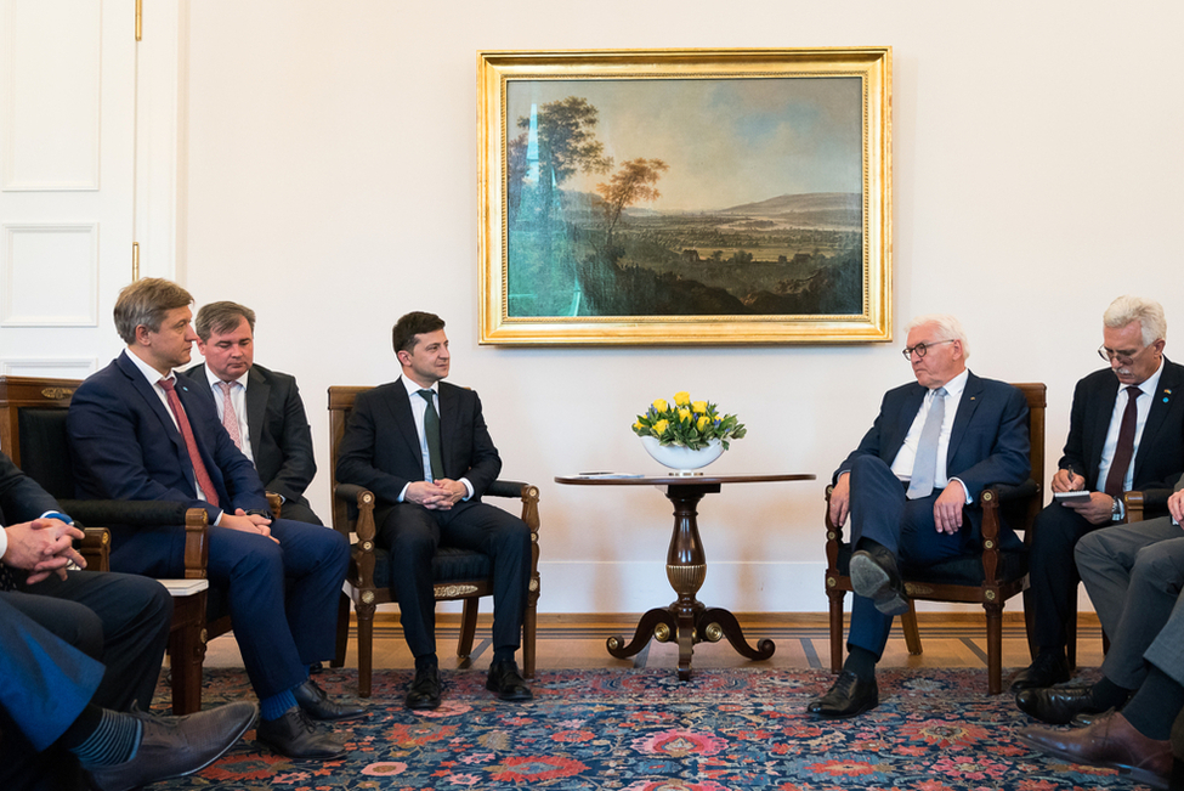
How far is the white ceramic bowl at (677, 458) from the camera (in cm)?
383.0
